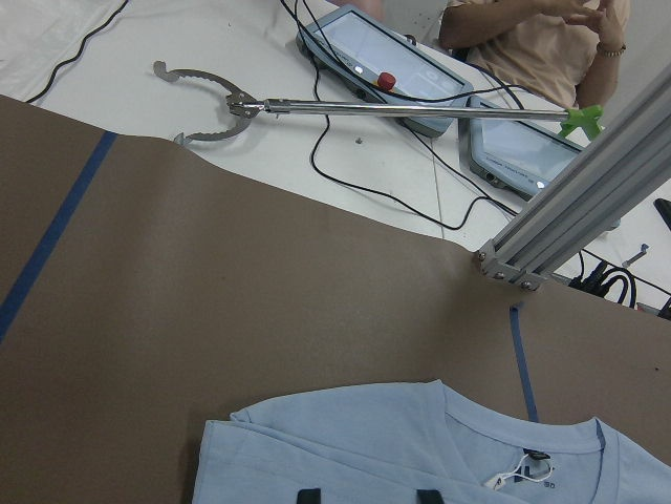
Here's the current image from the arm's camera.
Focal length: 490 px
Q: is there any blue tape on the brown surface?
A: yes, there is
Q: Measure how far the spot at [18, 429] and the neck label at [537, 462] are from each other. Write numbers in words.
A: Fourteen inches.
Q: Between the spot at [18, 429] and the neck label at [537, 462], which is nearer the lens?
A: The spot at [18, 429].
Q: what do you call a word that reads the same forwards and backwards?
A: a palindrome
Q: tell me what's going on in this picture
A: a light blue shirt lies folded on a brown surface marked with blue tape, with a metal grabber tool, cables, tablet-like devices and a seated person's torso behind it.
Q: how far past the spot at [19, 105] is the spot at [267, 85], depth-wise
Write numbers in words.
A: Thirteen inches.
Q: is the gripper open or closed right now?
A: open
